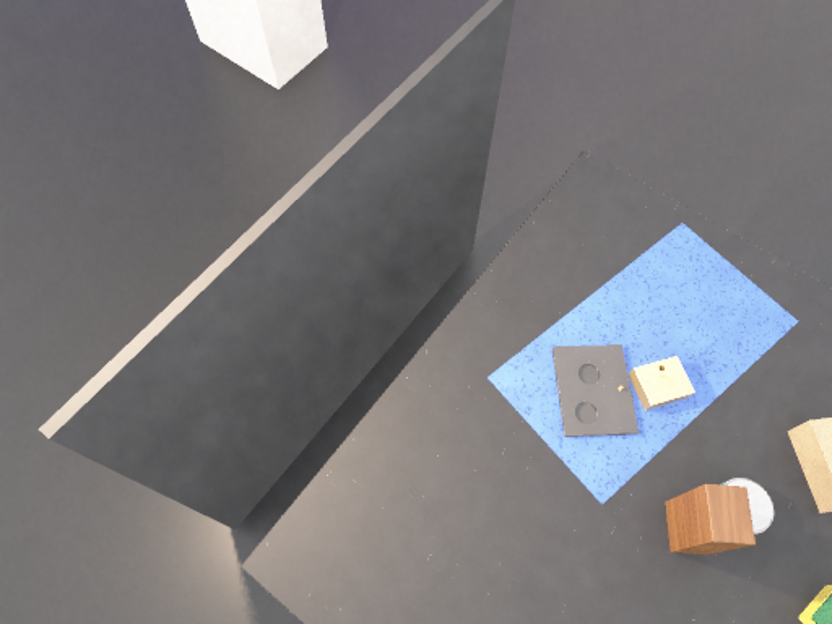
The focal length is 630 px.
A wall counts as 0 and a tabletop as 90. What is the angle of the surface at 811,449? about 1 degree
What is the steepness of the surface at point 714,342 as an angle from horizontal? about 0 degrees
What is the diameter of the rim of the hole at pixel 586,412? about 3.9 cm
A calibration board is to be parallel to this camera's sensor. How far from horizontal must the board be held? about 26 degrees
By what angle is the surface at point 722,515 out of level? about 0 degrees
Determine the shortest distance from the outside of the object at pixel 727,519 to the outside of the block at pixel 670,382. about 15.1 cm
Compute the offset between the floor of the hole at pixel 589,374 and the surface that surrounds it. about 0.6 cm
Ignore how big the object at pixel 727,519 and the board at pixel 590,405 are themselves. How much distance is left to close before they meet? about 11.3 cm
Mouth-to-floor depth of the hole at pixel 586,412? about 0.7 cm
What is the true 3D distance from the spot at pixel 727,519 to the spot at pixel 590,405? about 28.2 cm
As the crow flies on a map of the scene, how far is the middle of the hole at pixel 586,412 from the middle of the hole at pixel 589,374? about 7.1 cm
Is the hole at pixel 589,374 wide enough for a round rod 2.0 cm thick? yes
